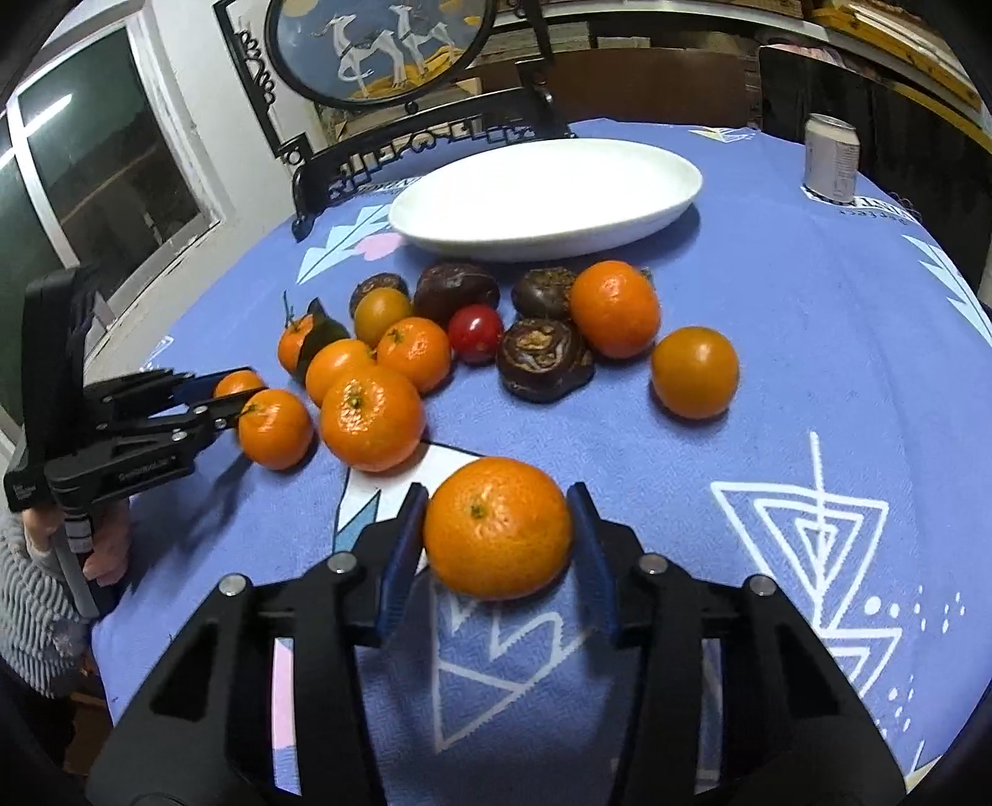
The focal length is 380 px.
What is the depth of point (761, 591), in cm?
6.0
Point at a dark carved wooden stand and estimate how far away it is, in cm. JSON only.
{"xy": [440, 131], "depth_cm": 42.5}
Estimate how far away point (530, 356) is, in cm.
16.1
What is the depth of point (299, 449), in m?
0.17
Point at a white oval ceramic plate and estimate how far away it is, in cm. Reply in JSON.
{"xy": [546, 198], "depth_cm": 29.9}
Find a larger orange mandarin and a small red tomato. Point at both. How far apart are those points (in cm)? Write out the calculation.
Larger orange mandarin: at (497, 527), depth ≈ 9.7 cm
Small red tomato: at (475, 333), depth ≈ 17.8 cm
Offset across the image ≈ 6.5 cm
Depth offset = 17.8 - 9.7 = 8.1 cm
Total distance = sqrt(offset across the image^2 + depth offset^2) = sqrt(6.5^2 + 8.1^2) = 10.4 cm
